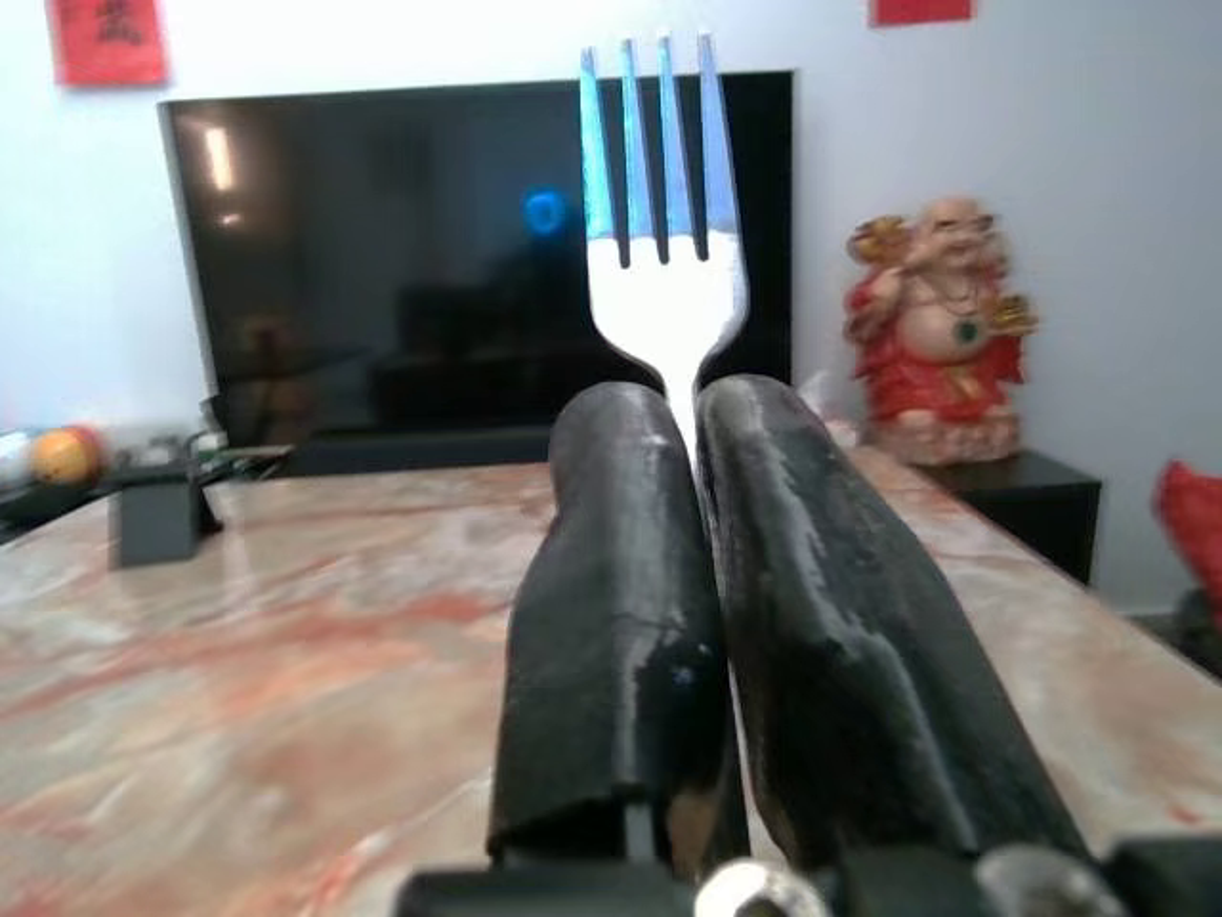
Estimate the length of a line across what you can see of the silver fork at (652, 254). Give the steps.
Real size ~ 2.3 cm
Edge pixels: (588, 261), (738, 246)
Apparent size = sqrt((738 - 588)**2 + (261 - 246)**2) = 151 px
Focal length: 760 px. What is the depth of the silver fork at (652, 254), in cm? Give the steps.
Distance from the camera = focal length * real size / apparent size = 760 * 2.3 / 151 = 11.6 cm
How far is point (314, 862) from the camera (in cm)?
30.1
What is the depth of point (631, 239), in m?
0.116
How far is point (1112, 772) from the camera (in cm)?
32.8
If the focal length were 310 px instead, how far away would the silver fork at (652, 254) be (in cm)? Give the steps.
Distance from the camera = focal length * real size / apparent size = 310 * 2.3 / 151 = 4.7 cm
